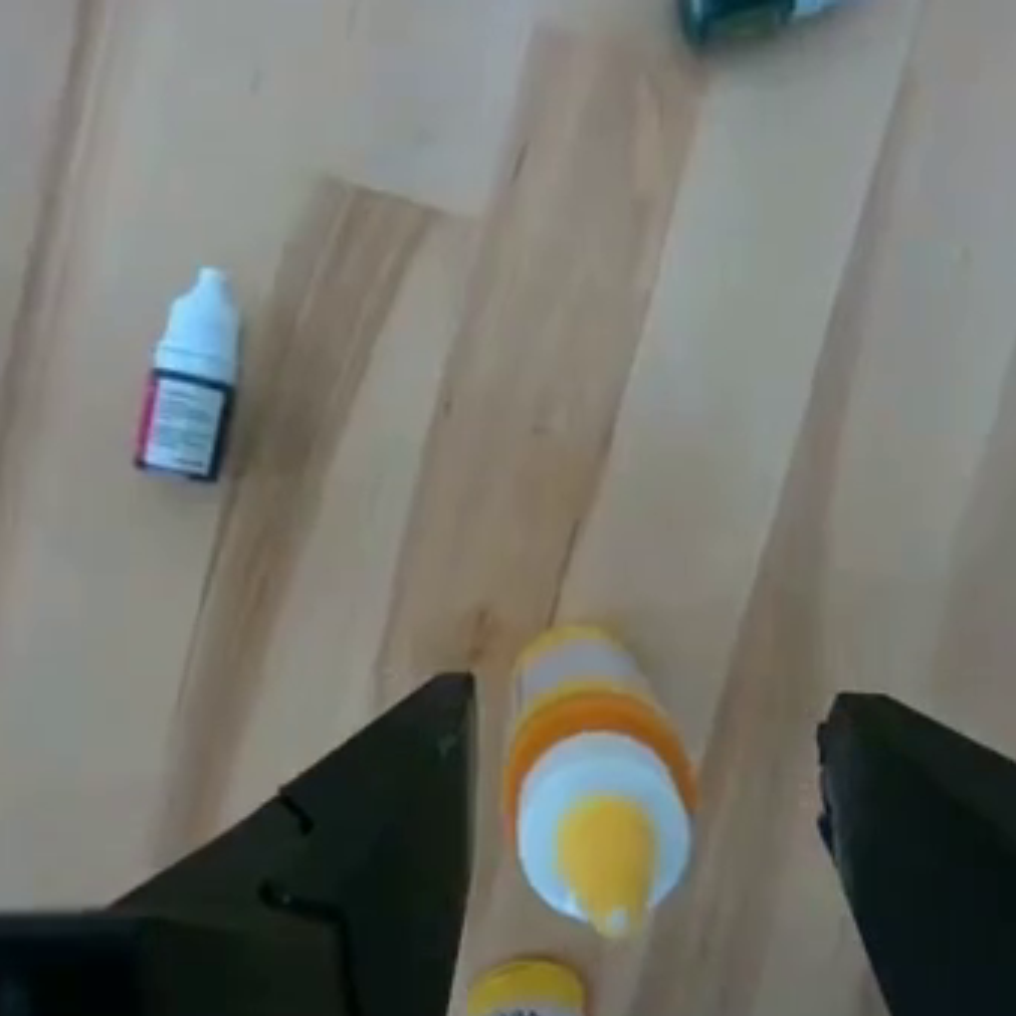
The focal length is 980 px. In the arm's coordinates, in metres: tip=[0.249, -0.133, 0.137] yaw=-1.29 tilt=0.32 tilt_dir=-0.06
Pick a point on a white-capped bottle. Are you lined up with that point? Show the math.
White-capped bottle: pixel (188, 381)
Spot straight below the gripper: (557, 602)
Offset right in the picture: about -0.084 m
Offset up in the picture: about 0.052 m
Picture right, in the arm's axes = (cos(yaw), sin(yaw)) = (cos(-1.29), sin(-1.29)) = (0.277, -0.961)
Picture up, in the arm's axes = (-sin(yaw), cos(yaw)) = (0.961, 0.277)
Move = offset right * picture right + offset up * picture up = -0.084 * (0.277, -0.961) + 0.052 * (0.961, 0.277) = (0.027, 0.095) m
New position = tip + move = (0.249, -0.133) + (0.027, 0.095) = (0.276, -0.038) m
Length of the move = sqrt(0.027^2 + 0.095^2) = 0.099 m
Lined up (within 0.02 m)? 0.099 >= 0.02, so no
